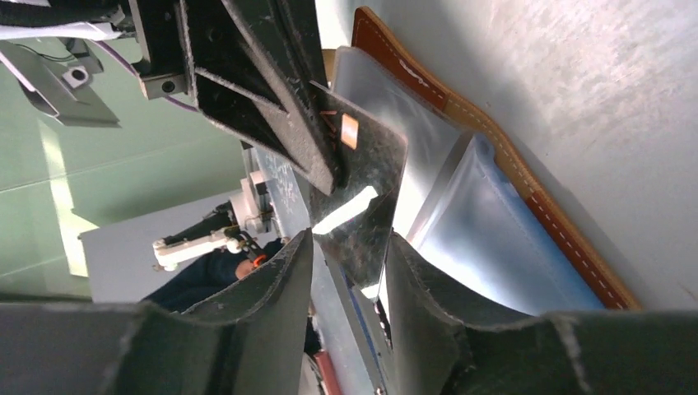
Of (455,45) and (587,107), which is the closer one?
(587,107)

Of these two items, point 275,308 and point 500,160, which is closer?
point 275,308

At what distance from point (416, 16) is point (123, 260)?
220.1 centimetres

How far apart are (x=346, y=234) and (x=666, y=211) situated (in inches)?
4.16

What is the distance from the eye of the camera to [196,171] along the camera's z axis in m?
1.835

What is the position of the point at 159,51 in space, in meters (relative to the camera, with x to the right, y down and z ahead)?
(-0.085, -0.065, 0.155)

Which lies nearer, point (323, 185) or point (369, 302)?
point (323, 185)

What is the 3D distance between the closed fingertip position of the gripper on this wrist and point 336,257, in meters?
0.021

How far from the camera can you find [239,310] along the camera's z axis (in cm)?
7.1

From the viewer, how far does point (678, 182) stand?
72 millimetres

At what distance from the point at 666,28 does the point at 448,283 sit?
0.069 meters

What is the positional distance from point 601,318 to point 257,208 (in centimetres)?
102.5

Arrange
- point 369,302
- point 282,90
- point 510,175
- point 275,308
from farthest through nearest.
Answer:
point 369,302, point 282,90, point 510,175, point 275,308

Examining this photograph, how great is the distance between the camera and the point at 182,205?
2.060 meters

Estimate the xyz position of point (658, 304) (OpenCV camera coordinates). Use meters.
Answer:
(0.073, 0.025, 0.083)

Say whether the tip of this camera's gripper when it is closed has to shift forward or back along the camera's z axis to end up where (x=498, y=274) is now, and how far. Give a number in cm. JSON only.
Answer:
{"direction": "back", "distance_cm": 2.7}

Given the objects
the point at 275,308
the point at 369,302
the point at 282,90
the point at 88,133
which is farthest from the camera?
the point at 88,133

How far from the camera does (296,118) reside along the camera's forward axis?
0.453ft

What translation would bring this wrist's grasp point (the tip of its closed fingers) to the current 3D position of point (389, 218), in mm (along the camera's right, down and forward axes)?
(15, -9, -20)

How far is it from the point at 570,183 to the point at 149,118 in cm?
164.5

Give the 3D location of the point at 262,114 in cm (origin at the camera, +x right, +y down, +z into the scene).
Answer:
(-4.0, -3.7, 15.8)

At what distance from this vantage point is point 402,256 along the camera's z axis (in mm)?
111

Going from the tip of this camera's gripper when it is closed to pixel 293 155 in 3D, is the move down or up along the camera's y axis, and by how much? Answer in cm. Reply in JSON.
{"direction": "up", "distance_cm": 3.5}

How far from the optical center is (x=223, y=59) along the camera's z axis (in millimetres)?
156

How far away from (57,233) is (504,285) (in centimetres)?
235.5

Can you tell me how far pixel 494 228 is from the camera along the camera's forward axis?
0.381 feet

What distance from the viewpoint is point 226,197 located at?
6.868 feet
